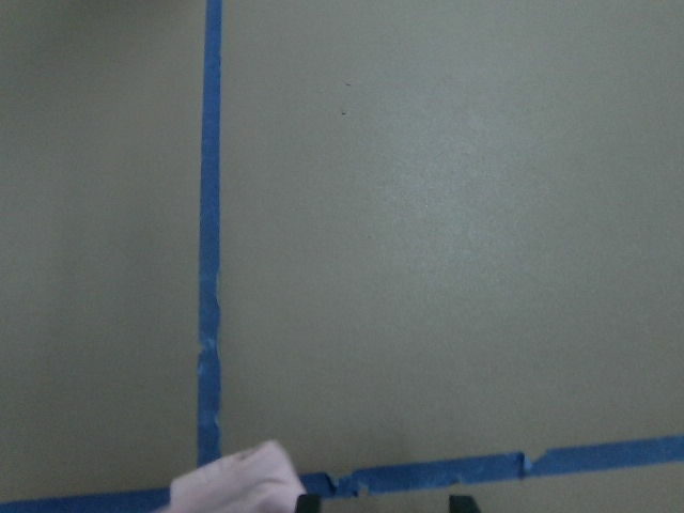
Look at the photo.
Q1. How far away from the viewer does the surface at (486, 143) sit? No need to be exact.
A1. 269 mm from the camera.

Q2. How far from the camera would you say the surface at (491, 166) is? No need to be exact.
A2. The depth is 263 mm.

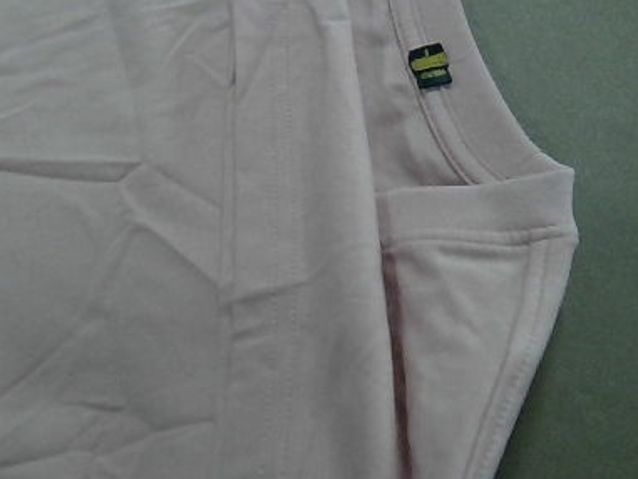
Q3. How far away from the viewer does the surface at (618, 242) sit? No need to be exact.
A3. 231 mm from the camera.

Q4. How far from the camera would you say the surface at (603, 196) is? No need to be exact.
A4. The depth is 237 mm.

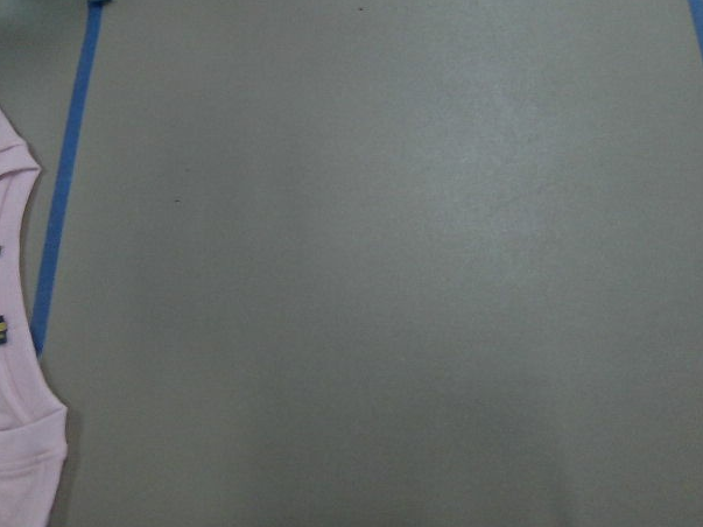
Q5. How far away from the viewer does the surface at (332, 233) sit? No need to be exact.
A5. 312 mm from the camera.

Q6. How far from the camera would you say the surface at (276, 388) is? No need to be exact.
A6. The depth is 285 mm.

